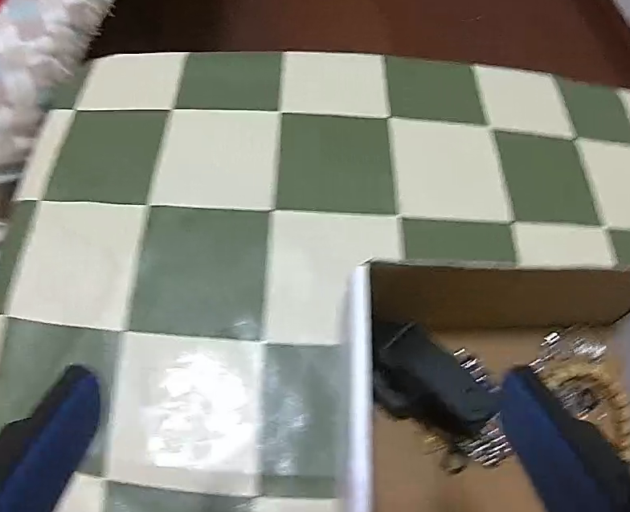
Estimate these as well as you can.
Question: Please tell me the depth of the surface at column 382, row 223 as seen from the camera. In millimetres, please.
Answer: 293 millimeters

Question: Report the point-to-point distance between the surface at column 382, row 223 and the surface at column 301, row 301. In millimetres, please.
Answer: 69 millimeters

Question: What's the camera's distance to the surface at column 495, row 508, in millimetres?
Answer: 219 millimeters

